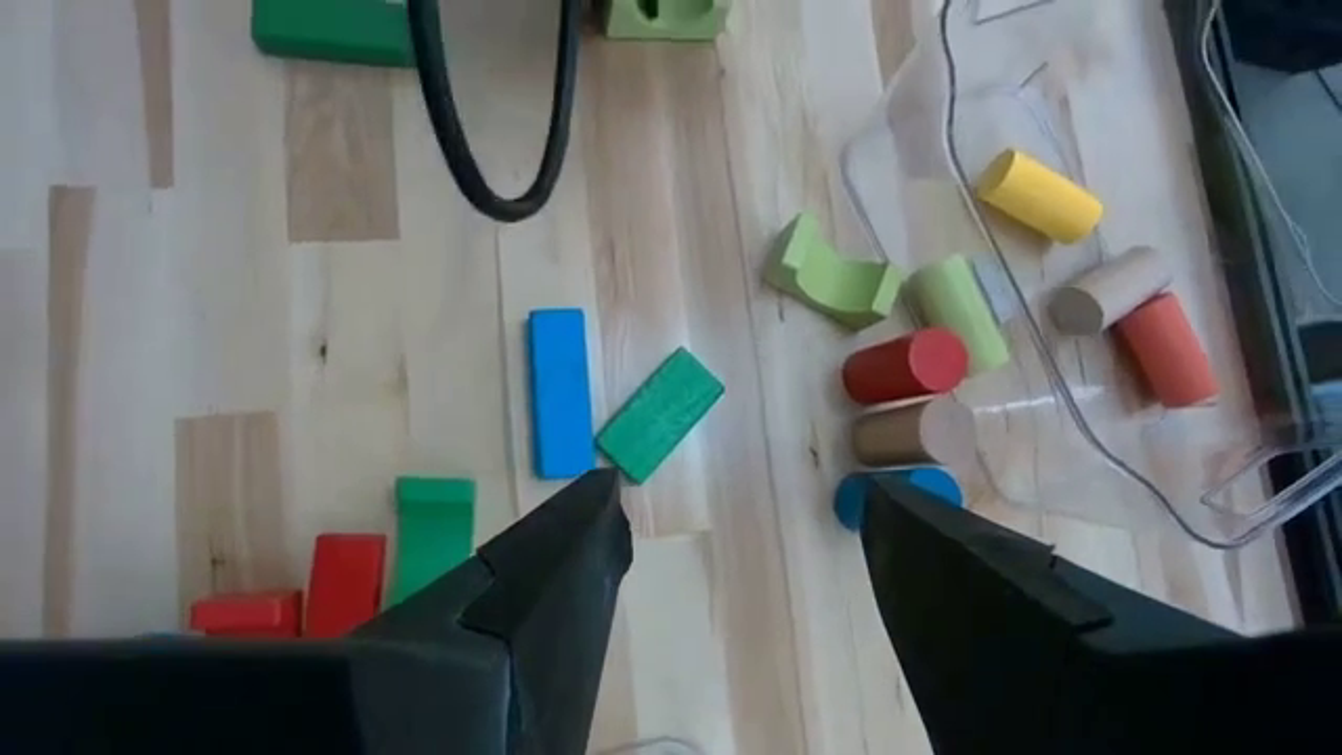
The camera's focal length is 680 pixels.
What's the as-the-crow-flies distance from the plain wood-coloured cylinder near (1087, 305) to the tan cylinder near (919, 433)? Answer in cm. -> 15.5 centimetres
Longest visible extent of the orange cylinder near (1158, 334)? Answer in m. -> 0.062 metres
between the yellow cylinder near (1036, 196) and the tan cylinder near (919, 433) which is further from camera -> The yellow cylinder
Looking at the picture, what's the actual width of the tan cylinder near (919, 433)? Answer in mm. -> 25 millimetres
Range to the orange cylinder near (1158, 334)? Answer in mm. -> 369 millimetres
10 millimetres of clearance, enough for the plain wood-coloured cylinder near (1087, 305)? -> No
